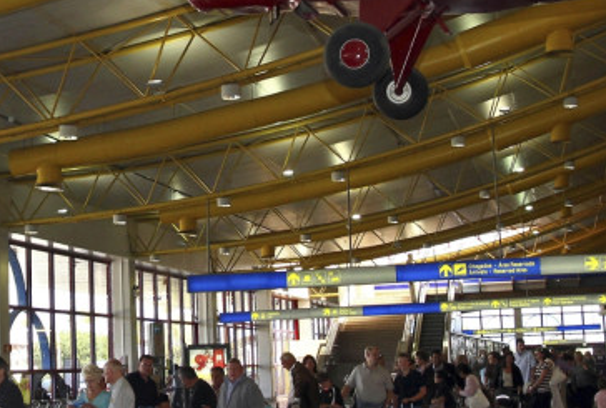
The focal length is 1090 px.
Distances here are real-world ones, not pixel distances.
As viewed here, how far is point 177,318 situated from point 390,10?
32141mm

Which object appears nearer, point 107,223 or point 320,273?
point 320,273

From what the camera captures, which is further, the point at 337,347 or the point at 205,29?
the point at 337,347

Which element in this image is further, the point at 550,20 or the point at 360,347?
the point at 360,347

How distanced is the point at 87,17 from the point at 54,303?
45.9ft

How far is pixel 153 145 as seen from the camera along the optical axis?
65.2ft

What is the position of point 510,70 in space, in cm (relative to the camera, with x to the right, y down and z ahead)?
(407, -261, 2174)

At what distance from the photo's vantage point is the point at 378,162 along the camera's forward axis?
24.9m

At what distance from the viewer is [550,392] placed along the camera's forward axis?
62.9 feet

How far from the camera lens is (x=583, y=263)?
2194 centimetres

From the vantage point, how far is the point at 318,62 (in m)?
16.7

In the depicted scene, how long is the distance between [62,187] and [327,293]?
2837 cm

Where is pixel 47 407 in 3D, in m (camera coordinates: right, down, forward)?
(-3.99, 3.17, 16.88)

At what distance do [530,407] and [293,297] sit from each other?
105ft

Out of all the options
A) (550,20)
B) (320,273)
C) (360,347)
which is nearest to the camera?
(550,20)

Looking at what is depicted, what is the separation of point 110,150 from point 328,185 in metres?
7.09

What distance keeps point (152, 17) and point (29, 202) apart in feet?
37.0

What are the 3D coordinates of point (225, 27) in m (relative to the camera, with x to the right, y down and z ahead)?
(-1.22, -2.77, 17.21)

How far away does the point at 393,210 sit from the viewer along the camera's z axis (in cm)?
3183

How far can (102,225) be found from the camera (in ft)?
101

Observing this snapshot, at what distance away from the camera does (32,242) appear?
1086 inches

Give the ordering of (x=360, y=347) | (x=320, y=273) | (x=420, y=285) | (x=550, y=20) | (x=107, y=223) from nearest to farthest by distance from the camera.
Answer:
(x=550, y=20), (x=320, y=273), (x=107, y=223), (x=360, y=347), (x=420, y=285)

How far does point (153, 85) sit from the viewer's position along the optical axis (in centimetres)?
1738
